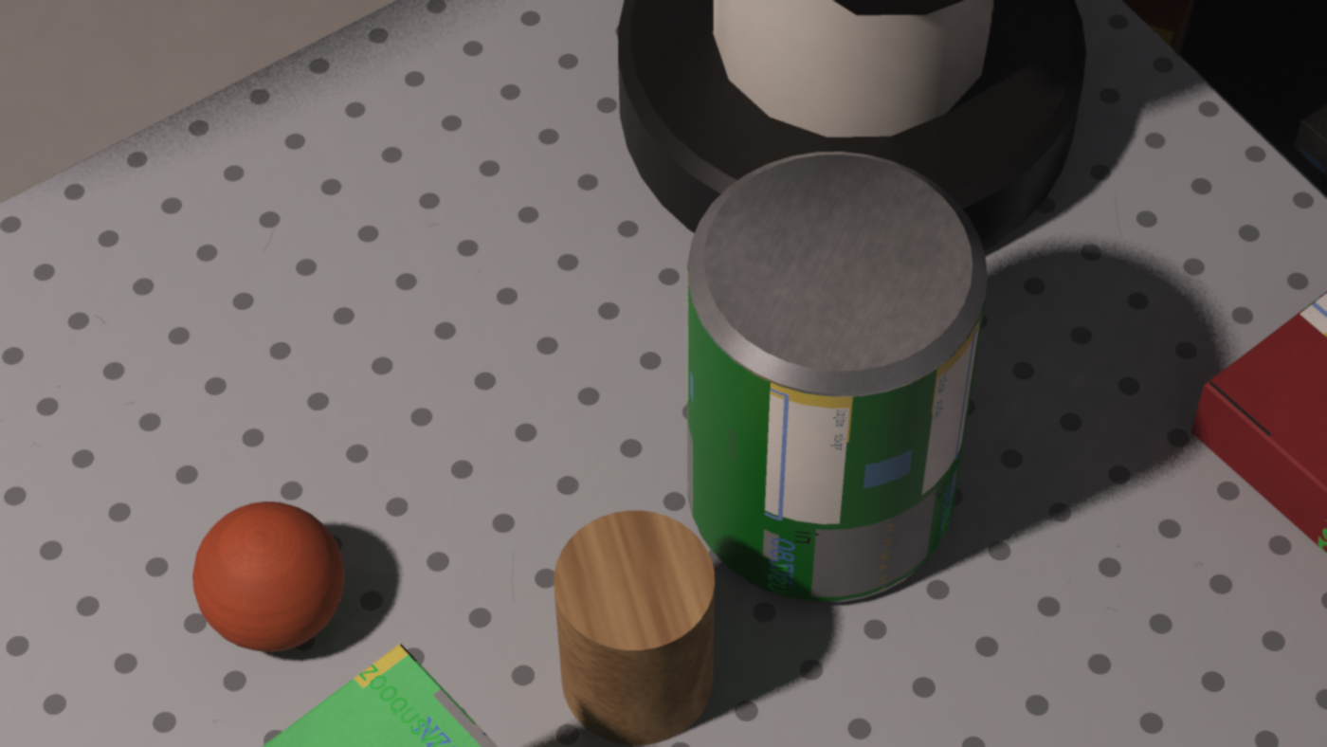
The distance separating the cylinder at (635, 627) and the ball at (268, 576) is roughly 9.9 cm.
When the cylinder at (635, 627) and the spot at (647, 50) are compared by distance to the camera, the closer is the cylinder at (635, 627).
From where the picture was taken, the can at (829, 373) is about 66.8 cm away.
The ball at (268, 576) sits 72.1 cm from the camera.
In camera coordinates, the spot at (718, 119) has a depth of 80.7 cm.
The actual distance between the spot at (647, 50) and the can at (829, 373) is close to 18.6 cm.
